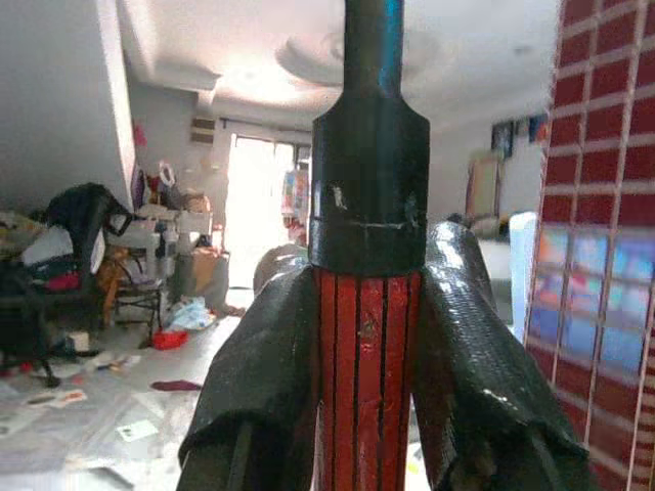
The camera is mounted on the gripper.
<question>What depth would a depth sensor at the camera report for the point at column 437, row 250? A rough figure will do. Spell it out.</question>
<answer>Nine centimetres</answer>
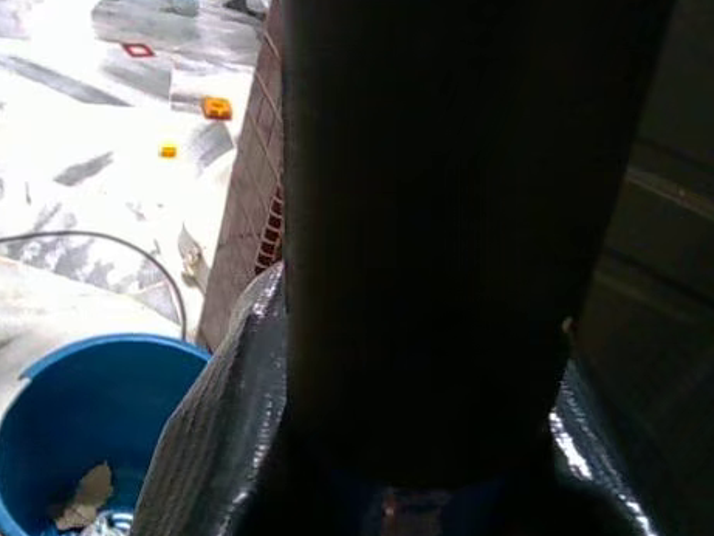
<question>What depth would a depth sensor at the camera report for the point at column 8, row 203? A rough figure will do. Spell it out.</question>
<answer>One hundred fifteen centimetres</answer>
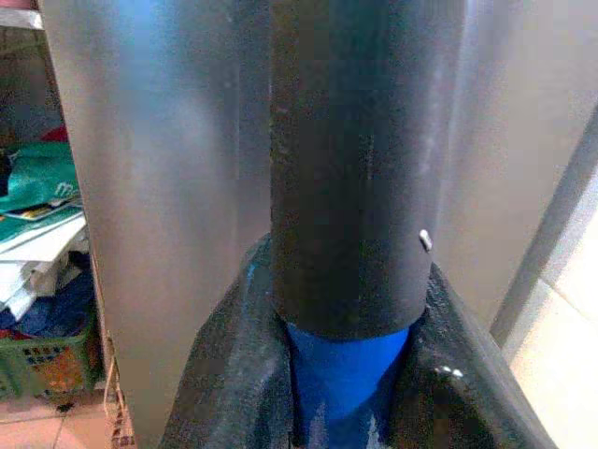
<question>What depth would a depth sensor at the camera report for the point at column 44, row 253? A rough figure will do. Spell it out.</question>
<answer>Fifty-seven centimetres</answer>
